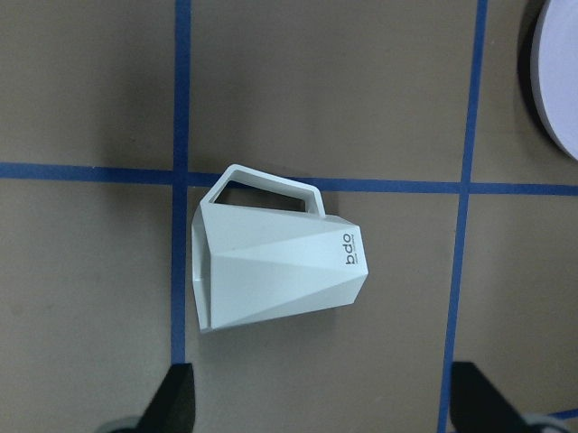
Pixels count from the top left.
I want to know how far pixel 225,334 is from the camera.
31.4 centimetres
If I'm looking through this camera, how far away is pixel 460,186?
36.2 centimetres
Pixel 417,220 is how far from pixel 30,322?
29.6 centimetres
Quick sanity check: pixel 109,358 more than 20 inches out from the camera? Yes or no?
no
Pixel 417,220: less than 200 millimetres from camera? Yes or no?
no
